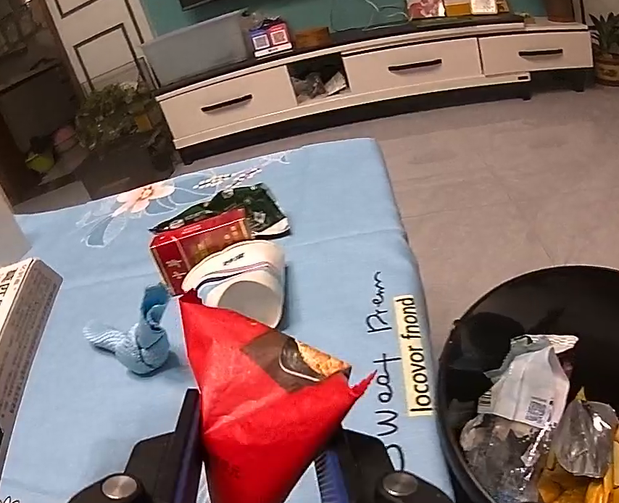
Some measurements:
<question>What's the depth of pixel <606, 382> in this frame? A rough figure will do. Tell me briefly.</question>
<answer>Pixel <606, 382> sits about 1 foot away.</answer>
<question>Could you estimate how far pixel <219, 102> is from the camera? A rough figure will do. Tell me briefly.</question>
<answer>Maybe 6 feet.</answer>
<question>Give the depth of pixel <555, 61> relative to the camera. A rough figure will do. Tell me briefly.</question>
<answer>It's roughly 6 feet from the lens.</answer>
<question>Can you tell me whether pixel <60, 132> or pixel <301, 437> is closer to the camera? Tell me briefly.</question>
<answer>Pixel <301, 437> is closer.</answer>
